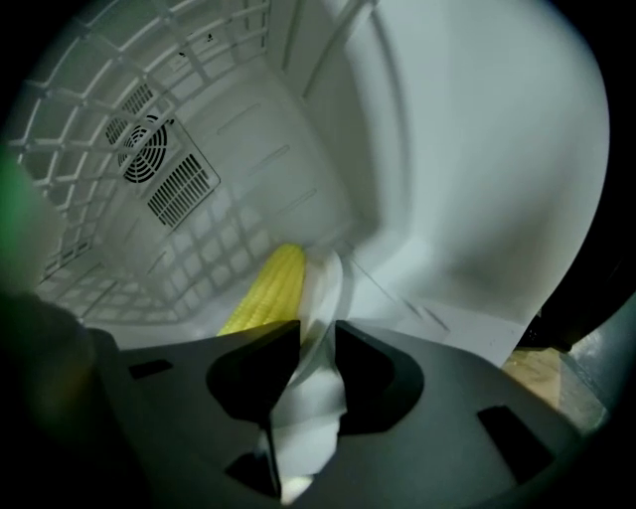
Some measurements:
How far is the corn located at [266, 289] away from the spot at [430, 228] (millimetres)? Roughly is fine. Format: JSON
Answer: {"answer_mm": 145}
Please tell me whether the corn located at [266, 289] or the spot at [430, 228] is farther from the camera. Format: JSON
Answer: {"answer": "corn located at [266, 289]"}
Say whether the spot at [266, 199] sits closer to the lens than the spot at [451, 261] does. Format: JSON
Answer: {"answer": false}
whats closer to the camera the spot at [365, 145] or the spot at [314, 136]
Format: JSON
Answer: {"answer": "spot at [365, 145]"}
